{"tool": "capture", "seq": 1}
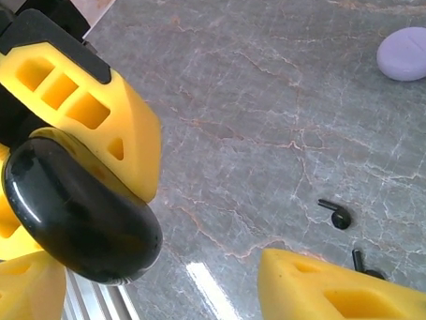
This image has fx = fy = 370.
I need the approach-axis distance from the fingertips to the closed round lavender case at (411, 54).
Along the tool axis, the closed round lavender case at (411, 54) sits beyond the tool tip by 238 mm.
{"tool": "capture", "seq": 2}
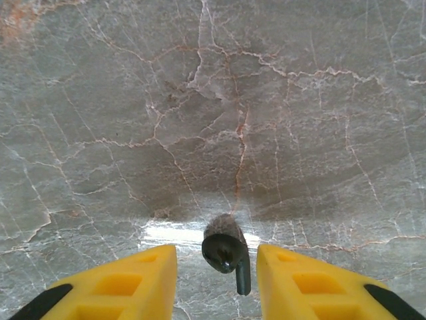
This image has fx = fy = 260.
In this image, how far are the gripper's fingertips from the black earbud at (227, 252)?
Right now, the black earbud at (227, 252) is 11 mm from the gripper tips.
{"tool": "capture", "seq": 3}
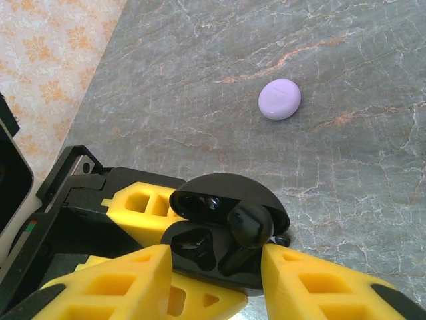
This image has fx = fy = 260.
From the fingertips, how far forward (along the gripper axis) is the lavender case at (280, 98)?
Counting only the direction the gripper points, the lavender case at (280, 98) is ahead of the jaw tips by 225 mm.
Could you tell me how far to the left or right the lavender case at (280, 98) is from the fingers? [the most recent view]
The lateral offset of the lavender case at (280, 98) from the gripper fingertips is 73 mm right.
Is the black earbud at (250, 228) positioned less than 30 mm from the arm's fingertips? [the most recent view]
yes
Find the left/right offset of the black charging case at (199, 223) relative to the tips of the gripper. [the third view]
Laterally, the black charging case at (199, 223) lies away from the gripper tips by 7 mm left.
